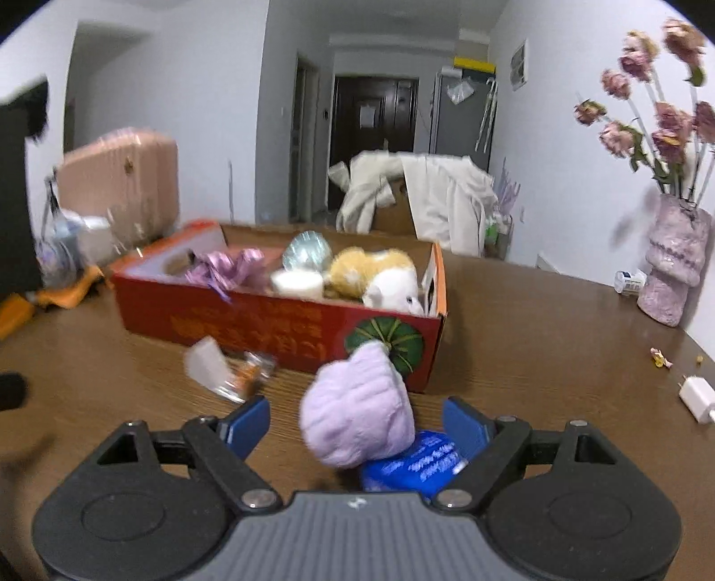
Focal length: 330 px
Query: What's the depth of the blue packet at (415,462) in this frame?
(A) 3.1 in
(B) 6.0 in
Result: B
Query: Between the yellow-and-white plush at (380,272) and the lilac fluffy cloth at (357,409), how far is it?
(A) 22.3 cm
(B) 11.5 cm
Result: A
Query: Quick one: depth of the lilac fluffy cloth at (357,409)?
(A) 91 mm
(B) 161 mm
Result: B
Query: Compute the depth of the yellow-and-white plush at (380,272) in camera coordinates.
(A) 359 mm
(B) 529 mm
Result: A
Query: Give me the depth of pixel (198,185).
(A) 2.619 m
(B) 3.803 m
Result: A
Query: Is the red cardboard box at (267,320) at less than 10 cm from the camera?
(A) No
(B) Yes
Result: A
